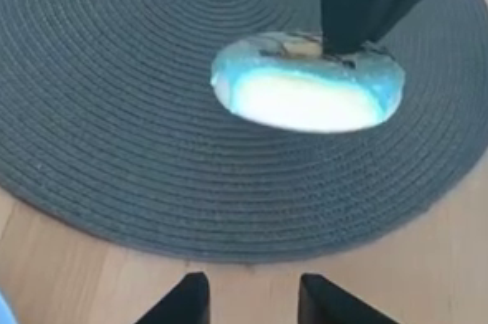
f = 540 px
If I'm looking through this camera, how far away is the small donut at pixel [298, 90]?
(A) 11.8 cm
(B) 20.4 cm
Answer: (B) 20.4 cm
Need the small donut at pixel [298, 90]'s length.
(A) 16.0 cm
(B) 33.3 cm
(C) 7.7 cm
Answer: (C) 7.7 cm
